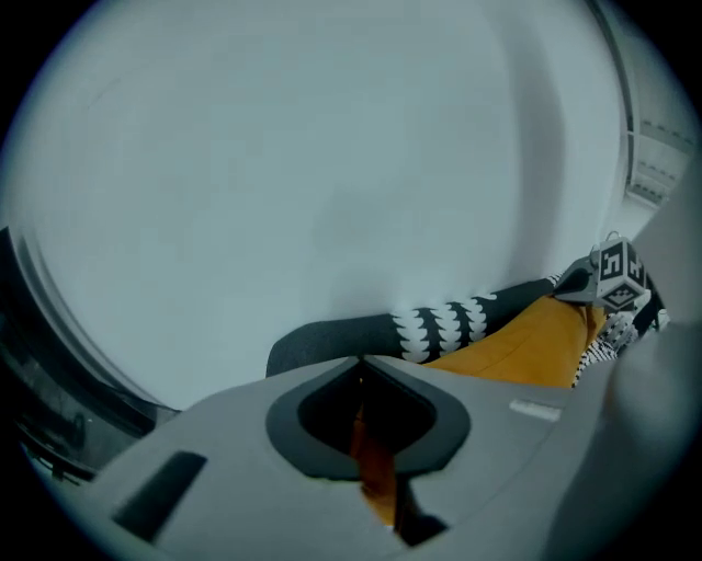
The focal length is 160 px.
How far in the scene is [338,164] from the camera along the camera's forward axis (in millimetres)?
132

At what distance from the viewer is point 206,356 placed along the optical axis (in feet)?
0.713

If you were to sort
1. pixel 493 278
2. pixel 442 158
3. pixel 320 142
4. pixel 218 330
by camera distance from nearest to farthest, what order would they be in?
pixel 320 142 → pixel 442 158 → pixel 218 330 → pixel 493 278

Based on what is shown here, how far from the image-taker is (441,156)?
14.0 centimetres

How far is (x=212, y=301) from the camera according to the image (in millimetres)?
173

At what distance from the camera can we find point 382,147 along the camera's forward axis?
12.9 cm

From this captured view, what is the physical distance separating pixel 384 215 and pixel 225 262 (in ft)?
0.588

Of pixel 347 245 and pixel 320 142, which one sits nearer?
pixel 320 142

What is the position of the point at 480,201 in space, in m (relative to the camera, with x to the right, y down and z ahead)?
(0.168, -0.104, 0.176)

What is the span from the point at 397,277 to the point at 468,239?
11.9cm

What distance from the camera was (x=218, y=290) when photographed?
169mm

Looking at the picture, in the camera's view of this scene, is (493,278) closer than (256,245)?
No

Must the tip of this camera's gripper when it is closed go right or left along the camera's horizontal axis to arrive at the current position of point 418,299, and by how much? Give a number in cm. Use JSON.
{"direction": "right", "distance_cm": 9.0}

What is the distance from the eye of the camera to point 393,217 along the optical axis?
0.555 ft

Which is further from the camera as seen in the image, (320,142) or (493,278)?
(493,278)

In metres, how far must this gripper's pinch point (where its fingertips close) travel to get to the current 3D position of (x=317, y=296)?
0.111

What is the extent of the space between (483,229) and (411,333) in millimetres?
184

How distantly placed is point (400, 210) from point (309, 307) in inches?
6.24

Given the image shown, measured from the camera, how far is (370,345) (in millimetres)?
198

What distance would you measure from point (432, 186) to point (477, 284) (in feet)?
0.663

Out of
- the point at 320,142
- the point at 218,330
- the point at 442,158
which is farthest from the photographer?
the point at 218,330

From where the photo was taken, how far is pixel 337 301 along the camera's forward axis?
212 mm

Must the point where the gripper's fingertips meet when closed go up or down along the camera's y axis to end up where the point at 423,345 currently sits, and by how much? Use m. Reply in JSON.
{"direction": "down", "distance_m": 0.038}

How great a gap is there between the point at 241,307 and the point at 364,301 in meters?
0.161

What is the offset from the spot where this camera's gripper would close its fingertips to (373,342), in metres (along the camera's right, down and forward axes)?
(0.017, 0.027, 0.091)

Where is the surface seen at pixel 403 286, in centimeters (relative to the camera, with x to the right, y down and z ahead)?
(6.8, 1.0, 22.3)

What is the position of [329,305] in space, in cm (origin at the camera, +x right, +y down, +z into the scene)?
(-3.2, 3.4, 21.2)
